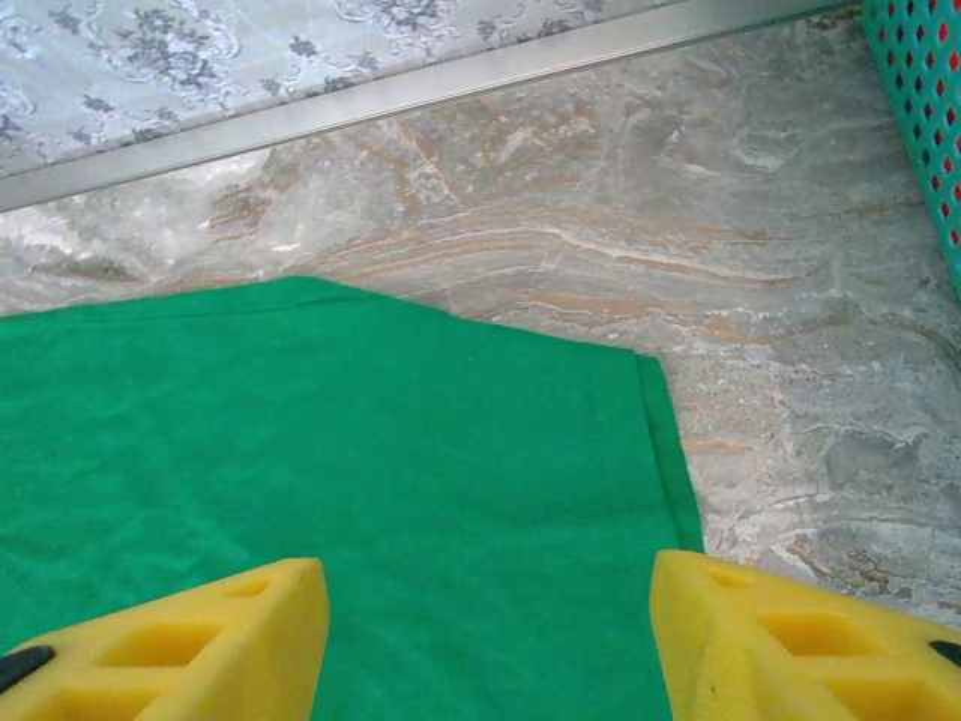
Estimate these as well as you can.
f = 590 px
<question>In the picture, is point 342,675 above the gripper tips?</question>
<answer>No.</answer>
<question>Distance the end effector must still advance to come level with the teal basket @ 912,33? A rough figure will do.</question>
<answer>About 6 inches.</answer>
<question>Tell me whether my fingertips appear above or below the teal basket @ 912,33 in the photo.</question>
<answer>Below.</answer>
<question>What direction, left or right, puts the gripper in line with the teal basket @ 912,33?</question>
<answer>Right.</answer>
